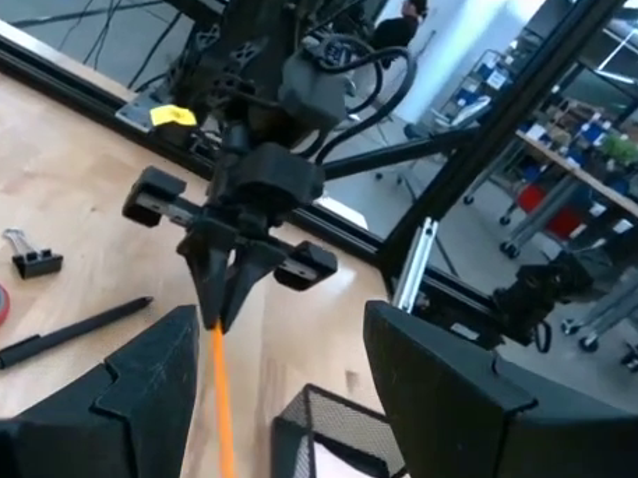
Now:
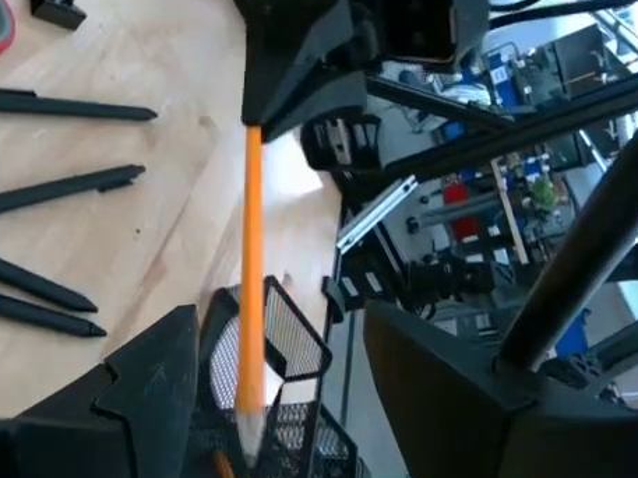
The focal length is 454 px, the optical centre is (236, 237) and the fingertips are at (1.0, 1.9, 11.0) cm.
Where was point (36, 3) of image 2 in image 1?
[23, 268]
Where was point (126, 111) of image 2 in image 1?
[123, 309]
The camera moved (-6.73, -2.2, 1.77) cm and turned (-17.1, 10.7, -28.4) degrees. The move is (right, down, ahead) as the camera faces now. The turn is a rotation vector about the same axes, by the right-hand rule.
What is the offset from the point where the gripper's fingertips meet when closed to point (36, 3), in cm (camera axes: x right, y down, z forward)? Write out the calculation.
Same point in image 1: (23, 268)
Lens distortion: small
Corrected for the turn = (23, 268) rotated by (17.1, -10.7, 28.4) degrees = (-57, -19)
Shift in x = -57 - 36 = -93 px
Pixels from centre = -57 - 236 = -293 px
Depth = (focal length * move right - pixels from centre * move ahead) / shift = (454 * (-6.73) - (-293) * 1.77) / (-93) = (-3055.42 - (-518.61)) / (-93) = -2536.81 / (-93) = 27.3 cm
Right of the camera: about -12.2 cm
Down from the camera: about -14.3 cm
From the fingertips = (right, down, depth) - fingertips = (-12.2, -14.3, 27.3) - (1.0, 1.9, 11.0) = (-13.2, -16.2, 16.3) cm
Between the fingers? no
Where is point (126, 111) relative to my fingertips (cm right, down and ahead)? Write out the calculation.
Same point in image 1: (123, 309)
Lens distortion: small
Corrected for the turn = (123, 309) rotated by (17.1, -10.7, 28.4) degrees = (39, 87)
Shift in x = 39 - 126 = -87 px
Pixels from centre = 39 - 236 = -197 px
Depth = (focal length * move right - pixels from centre * move ahead) / shift = (454 * (-6.73) - (-197) * 1.77) / (-87) = (-3055.42 - (-348.69)) / (-87) = -2706.73 / (-87) = 31.1 cm
Right of the camera = (x - centre x) * depth / focal length = (126 - 236) * 31.1 / 454 = -7.5 cm
Down from the camera = (y - centre y) * depth / focal length = (111 - 237) * 31.1 / 454 = -8.6 cm
From the fingertips = (right, down, depth) - fingertips = (-7.5, -8.6, 31.1) - (1.0, 1.9, 11.0) = (-8.5, -10.5, 20.1) cm
Between the fingers? no
